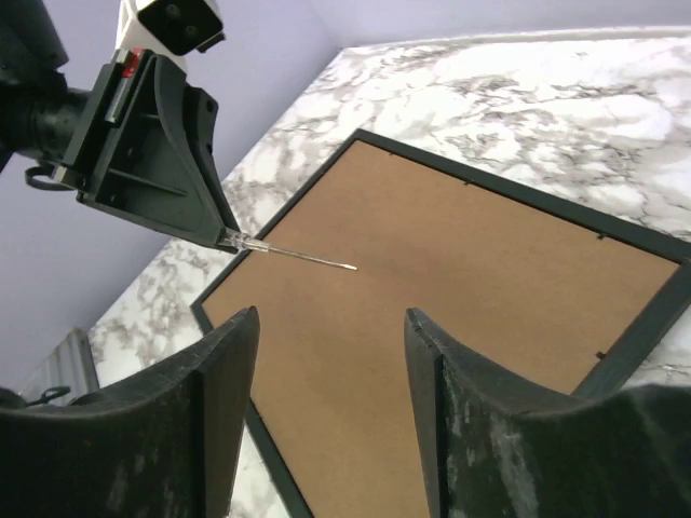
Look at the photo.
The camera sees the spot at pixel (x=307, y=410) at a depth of 37.7cm.
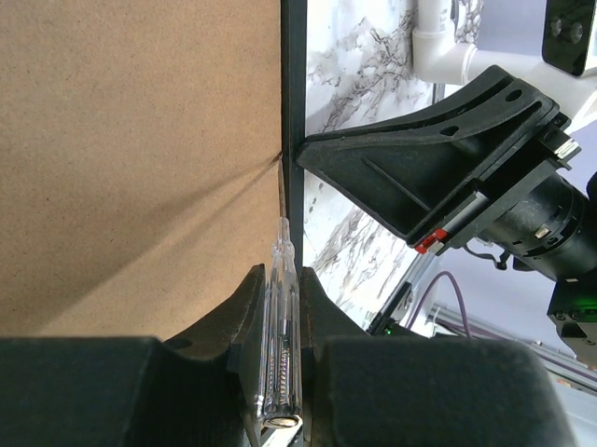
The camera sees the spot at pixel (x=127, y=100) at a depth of 12.5cm.
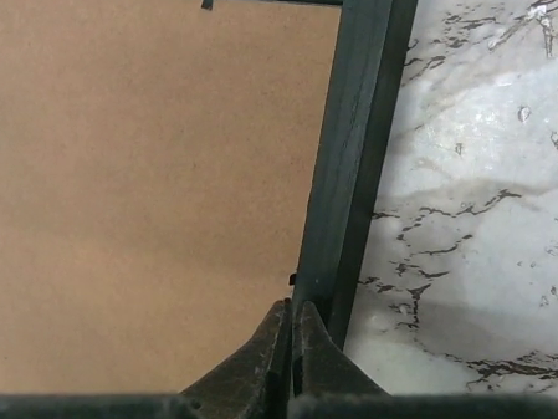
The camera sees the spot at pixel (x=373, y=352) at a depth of 15.7cm.
